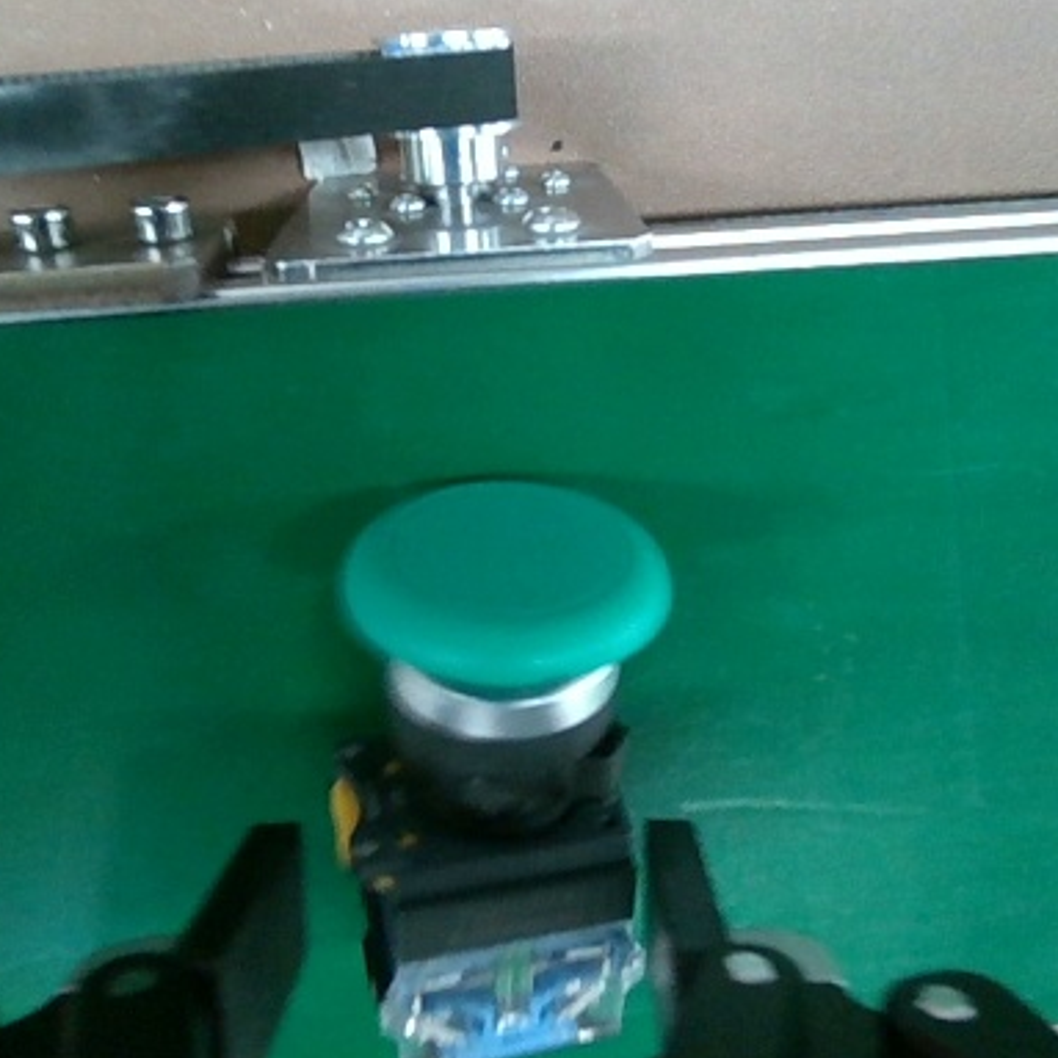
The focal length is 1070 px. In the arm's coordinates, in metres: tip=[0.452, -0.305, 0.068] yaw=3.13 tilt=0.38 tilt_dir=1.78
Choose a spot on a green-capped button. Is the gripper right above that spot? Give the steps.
Green-capped button: pixel (498, 584)
Spot straight below the gripper: (475, 878)
Gap right in the picture ≈ 0.005 m
Gap up in the picture ≈ 0.057 m
Picture right, in the arm's axes = (cos(yaw), sin(yaw)) = (cos(3.13), sin(3.13)) = (-1.000, 0.012)
Picture up, in the arm's axes = (-sin(yaw), cos(yaw)) = (-0.012, -1.000)
Move = gap right × picture right + gap up × picture up = 0.005 × (-1.000, 0.012) + 0.057 × (-0.012, -1.000) = (-0.006, -0.057) m
Target = tip + move = (0.452, -0.305) + (-0.006, -0.057) = (0.446, -0.362) m
Distance to move = √((-0.006)² + (-0.057)²) = 0.057 m
Lined up (within 0.02 m)? 0.057 ≥ 0.02, so no
